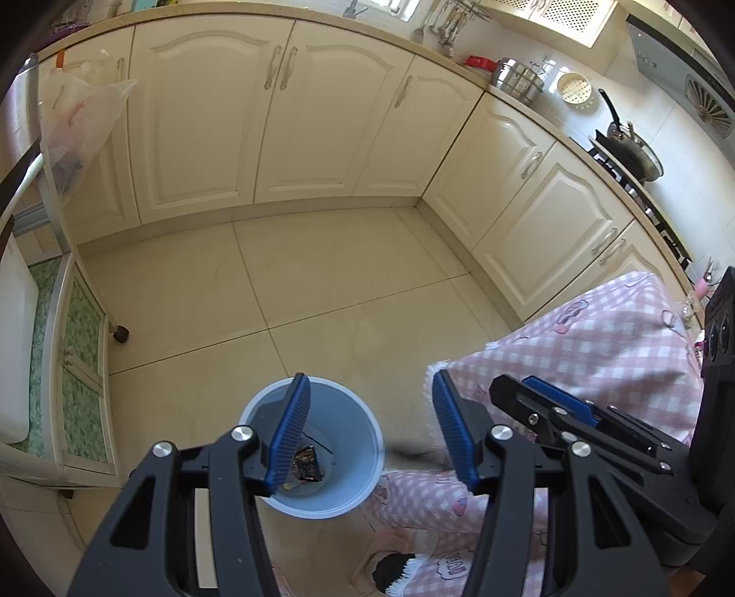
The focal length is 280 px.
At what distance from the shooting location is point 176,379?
0.594 m

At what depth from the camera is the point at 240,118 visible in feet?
2.061

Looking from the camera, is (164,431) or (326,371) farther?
(326,371)

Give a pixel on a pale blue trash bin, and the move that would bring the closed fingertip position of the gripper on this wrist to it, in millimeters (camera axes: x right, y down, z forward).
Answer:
(349,487), offset (-38, 302, 317)

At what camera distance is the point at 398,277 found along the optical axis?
1.102 metres

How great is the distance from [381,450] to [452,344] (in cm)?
64.0

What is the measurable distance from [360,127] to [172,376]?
0.998 meters

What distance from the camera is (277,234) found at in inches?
39.57

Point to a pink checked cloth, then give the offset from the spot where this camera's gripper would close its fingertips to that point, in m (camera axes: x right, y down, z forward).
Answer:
[597, 345], offset (0.237, 0.005, 0.091)

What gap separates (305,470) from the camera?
563 millimetres

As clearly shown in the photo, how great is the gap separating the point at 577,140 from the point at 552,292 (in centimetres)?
95.6

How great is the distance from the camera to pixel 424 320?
1021 millimetres

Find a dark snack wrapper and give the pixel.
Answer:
(307, 464)

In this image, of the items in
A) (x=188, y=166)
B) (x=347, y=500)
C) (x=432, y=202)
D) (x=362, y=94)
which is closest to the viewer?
(x=347, y=500)

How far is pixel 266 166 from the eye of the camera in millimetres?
829

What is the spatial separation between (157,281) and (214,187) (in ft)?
1.181

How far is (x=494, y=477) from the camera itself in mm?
64

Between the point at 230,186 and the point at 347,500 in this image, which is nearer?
the point at 347,500

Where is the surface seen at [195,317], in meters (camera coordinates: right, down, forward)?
(-0.507, 0.031, 0.711)

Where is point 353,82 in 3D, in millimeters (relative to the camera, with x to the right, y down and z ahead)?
(-53, -712, 691)
